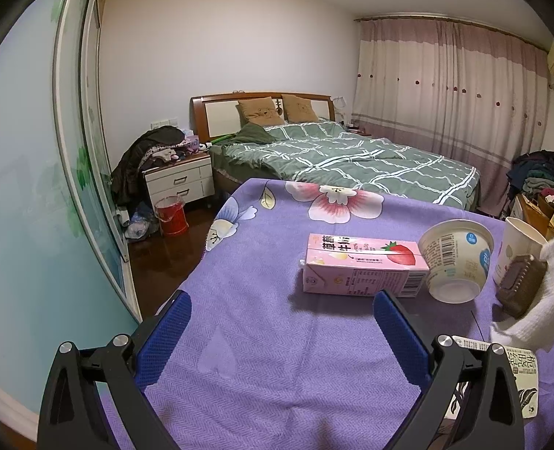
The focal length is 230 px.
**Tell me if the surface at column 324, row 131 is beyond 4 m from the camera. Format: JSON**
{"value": false}

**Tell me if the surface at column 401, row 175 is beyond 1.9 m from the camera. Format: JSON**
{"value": false}

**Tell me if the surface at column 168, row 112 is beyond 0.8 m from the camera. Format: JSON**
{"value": true}

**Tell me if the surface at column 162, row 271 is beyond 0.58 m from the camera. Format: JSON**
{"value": true}

